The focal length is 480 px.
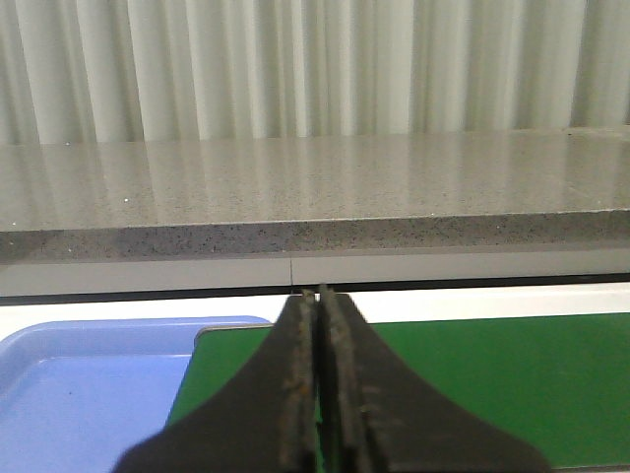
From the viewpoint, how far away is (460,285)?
1.983ft

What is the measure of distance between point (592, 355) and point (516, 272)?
26.1cm

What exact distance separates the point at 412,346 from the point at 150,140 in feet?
2.997

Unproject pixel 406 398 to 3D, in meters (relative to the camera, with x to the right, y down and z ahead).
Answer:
(0.013, 0.027, 0.071)

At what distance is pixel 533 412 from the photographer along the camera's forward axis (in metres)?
0.296

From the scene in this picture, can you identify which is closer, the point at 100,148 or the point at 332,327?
the point at 332,327

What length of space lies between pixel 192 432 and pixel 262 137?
1.069 meters

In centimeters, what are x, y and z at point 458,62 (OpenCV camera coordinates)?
(29.8, -31.8, 101.7)

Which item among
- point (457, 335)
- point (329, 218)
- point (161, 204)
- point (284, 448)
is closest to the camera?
point (284, 448)

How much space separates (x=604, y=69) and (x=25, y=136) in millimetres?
1292

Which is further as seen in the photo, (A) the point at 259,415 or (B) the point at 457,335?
(B) the point at 457,335

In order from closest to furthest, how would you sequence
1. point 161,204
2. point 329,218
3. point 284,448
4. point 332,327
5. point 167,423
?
point 284,448
point 332,327
point 167,423
point 329,218
point 161,204

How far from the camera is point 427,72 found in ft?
3.454

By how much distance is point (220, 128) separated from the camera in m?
1.119

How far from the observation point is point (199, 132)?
1116 millimetres

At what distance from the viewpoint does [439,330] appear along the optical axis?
1.256 feet

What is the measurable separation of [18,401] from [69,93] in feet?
2.828

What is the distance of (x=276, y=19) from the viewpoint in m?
1.054

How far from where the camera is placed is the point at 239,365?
1.159ft

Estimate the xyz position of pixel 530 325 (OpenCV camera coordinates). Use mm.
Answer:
(169, 88, 385)

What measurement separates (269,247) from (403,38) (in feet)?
2.094

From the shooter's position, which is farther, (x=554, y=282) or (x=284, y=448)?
(x=554, y=282)

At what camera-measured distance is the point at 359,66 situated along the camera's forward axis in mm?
1054
